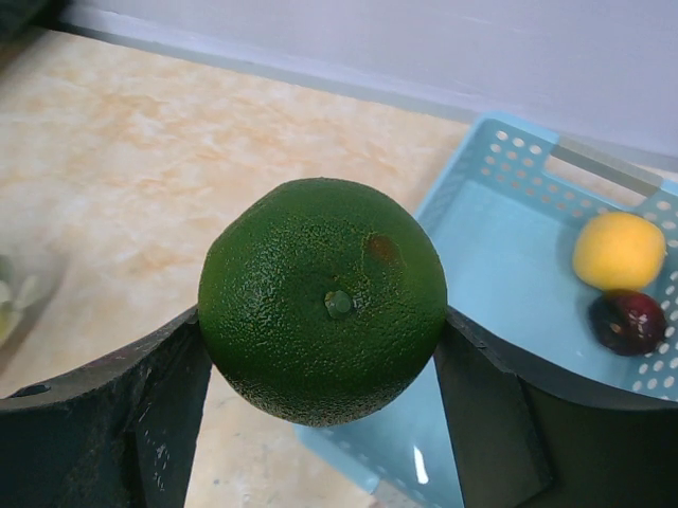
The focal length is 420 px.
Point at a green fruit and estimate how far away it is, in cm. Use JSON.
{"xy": [323, 291], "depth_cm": 10.7}
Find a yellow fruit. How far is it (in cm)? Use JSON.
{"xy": [620, 249], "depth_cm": 31.5}
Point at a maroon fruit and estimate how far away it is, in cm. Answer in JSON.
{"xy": [627, 320], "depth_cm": 30.5}
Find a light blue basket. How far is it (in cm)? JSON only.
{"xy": [502, 221], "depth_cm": 38.9}
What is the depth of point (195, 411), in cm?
12.3
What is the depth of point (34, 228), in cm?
40.7
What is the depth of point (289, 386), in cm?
10.8
